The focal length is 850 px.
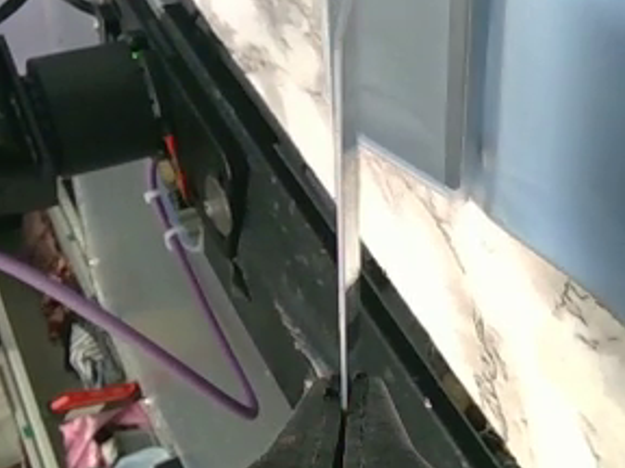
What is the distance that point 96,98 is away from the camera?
0.433 metres

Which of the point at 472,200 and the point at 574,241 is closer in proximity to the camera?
the point at 574,241

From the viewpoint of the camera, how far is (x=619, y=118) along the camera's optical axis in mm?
155

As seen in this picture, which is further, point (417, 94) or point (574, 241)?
point (417, 94)

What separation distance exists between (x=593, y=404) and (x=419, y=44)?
97mm

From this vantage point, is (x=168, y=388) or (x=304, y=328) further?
(x=168, y=388)

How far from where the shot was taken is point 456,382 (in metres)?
0.280

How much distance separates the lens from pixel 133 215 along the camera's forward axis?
0.660 meters

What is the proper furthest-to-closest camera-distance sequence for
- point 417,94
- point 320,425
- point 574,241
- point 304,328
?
point 304,328
point 417,94
point 574,241
point 320,425

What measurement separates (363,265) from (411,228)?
0.177 ft

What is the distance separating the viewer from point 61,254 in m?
2.870

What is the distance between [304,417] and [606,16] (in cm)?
9.0

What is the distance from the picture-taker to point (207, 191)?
1.407 feet

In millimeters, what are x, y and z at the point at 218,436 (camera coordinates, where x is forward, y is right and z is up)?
(634, -69, -151)

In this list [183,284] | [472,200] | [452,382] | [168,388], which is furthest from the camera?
[168,388]

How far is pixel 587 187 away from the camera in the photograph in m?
0.168

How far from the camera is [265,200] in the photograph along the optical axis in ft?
1.266

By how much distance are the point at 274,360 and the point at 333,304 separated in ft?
0.309

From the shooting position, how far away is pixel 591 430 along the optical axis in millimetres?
207

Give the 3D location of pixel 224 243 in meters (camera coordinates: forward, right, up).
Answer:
(0.432, -0.043, -0.005)

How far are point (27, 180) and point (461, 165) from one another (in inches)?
10.70

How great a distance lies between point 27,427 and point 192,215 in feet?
6.295

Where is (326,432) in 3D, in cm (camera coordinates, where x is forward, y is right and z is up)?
(11.2, 0.2, -2.6)
